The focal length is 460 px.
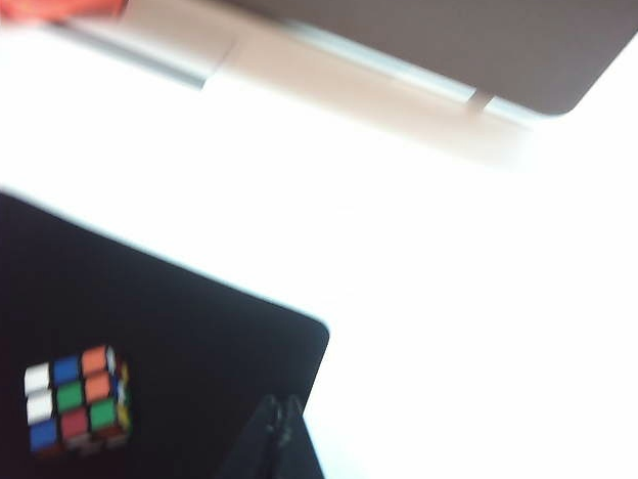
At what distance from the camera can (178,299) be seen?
42.9cm

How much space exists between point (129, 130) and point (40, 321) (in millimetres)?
219

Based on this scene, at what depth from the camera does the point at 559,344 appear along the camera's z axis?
17.87 inches

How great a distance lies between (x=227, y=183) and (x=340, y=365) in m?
0.222

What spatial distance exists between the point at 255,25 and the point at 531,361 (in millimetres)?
516

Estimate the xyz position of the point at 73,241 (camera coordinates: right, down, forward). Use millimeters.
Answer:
(-231, 1, 444)

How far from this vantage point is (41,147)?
19.27 inches

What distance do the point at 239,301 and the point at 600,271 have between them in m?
0.383

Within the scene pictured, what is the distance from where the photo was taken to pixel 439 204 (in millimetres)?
515

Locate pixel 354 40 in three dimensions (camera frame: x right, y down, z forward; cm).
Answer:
(4.4, -24.7, 57.7)

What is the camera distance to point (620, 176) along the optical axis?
56.4 centimetres

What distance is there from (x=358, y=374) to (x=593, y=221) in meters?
0.330

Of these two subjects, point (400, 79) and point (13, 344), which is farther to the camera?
point (400, 79)

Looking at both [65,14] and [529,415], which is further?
[65,14]

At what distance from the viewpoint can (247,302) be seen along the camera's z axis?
43.5cm

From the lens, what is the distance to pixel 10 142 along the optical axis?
488 mm

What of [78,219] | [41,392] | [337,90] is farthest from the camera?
[337,90]

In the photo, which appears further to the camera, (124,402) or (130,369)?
(130,369)

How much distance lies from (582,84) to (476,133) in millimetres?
121

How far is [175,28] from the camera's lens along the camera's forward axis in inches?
23.23

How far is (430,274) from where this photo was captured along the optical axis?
474mm

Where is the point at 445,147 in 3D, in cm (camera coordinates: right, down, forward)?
(15.1, -10.9, 55.4)

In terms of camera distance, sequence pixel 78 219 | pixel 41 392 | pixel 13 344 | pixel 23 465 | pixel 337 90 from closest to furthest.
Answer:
pixel 41 392 < pixel 23 465 < pixel 13 344 < pixel 78 219 < pixel 337 90
